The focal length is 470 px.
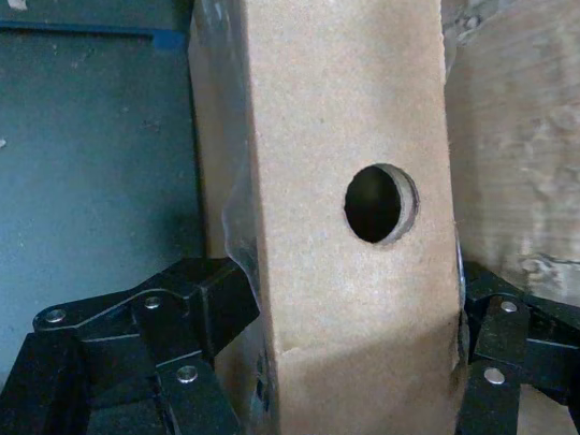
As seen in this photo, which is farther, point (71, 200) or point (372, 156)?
point (71, 200)

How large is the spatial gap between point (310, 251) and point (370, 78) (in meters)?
0.044

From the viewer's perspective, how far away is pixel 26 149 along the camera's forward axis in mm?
217

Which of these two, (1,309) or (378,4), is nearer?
(378,4)

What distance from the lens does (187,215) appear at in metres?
0.244

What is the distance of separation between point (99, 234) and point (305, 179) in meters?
0.154

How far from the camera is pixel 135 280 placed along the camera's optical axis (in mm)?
237

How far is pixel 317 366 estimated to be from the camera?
4.38 inches

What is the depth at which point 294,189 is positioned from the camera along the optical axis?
0.110 metres

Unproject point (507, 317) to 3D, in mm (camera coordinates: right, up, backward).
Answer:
(51, -24, -108)

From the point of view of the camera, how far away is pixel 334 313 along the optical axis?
0.368 feet

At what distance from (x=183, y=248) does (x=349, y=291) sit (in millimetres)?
148

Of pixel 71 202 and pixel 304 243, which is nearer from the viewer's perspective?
pixel 304 243

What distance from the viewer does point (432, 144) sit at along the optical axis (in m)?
0.118

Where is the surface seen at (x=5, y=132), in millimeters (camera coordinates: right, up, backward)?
(-127, 38, -213)

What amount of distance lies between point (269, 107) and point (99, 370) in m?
0.070

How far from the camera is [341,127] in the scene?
0.369 ft
